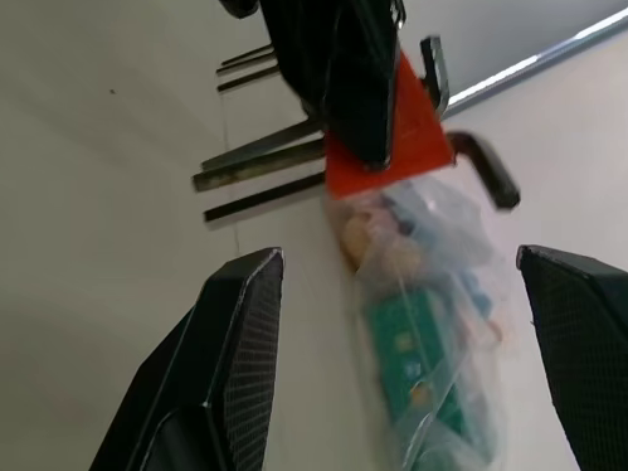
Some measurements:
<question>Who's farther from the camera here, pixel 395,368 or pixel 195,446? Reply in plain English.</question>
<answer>The more distant is pixel 395,368.</answer>
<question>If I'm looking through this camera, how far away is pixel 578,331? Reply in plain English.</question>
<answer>About 7.5 centimeters.</answer>
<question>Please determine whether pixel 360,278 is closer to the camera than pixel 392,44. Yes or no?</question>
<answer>No</answer>
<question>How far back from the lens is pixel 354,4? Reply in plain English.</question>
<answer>Close to 10.1 centimeters.</answer>
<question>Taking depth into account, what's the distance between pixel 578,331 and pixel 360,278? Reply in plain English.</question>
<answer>Approximately 44.3 centimeters.</answer>
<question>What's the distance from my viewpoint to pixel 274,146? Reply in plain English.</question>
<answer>14.6 centimeters, roughly.</answer>
